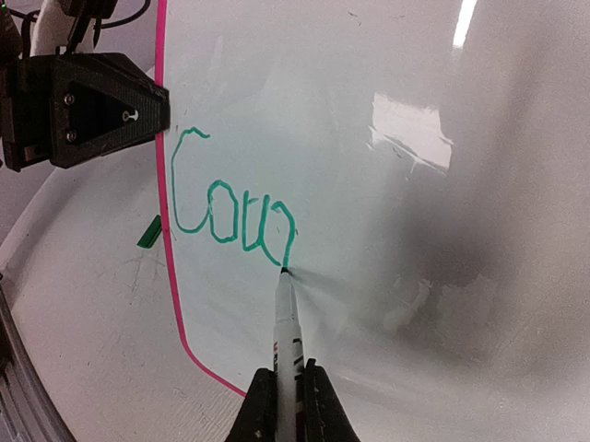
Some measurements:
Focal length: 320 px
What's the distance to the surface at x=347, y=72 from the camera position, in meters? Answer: It's roughly 0.096 meters from the lens.
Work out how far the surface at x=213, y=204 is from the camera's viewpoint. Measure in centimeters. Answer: The depth is 14.8 centimeters.
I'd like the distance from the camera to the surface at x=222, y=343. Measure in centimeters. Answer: Close to 19.0 centimeters.
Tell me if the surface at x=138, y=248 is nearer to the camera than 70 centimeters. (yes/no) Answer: Yes
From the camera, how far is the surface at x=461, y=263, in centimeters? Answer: About 9.9 centimeters from the camera.
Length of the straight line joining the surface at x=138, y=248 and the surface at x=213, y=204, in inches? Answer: About 9.5 inches apart.
